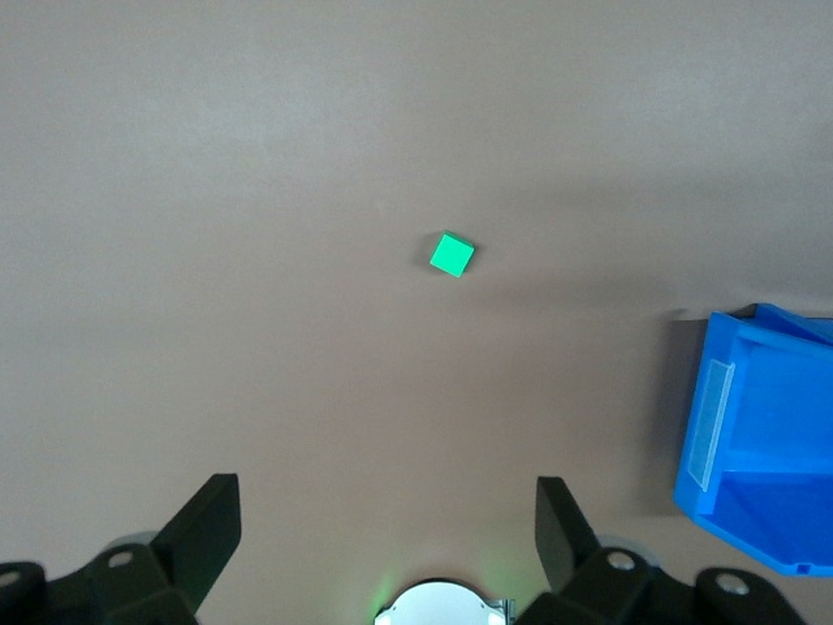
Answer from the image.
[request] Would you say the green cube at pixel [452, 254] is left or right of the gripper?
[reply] right
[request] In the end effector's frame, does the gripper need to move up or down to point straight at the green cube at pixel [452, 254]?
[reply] up
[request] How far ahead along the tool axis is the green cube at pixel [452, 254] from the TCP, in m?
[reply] 0.375
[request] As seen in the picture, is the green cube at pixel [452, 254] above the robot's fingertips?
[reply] yes
